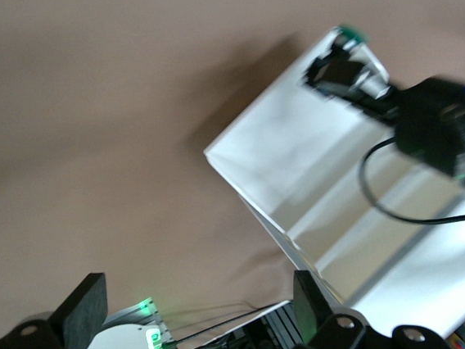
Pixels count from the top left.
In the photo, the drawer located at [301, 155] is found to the right of the gripper.
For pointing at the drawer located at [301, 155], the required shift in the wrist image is up.
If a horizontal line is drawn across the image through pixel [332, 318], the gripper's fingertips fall above it.
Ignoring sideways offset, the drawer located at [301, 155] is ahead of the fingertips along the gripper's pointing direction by 0.35 m.
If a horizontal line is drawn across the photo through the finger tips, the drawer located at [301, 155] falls above it.
